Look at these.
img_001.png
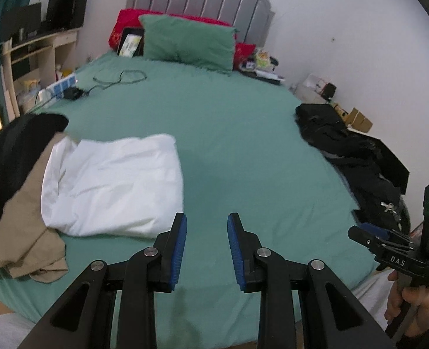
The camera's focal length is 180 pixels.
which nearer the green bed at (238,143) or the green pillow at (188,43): the green bed
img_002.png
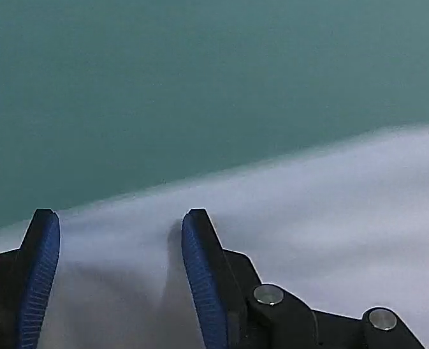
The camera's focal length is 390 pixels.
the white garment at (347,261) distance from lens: 0.135 metres
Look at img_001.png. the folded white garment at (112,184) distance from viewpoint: 0.251 metres
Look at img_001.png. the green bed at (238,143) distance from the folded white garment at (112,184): 0.348 metres
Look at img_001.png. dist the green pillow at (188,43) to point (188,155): 0.922 metres
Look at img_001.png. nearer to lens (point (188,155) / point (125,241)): point (125,241)
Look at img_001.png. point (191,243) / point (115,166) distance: 0.179 metres
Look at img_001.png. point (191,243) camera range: 0.268 metres
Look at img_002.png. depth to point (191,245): 0.109 metres
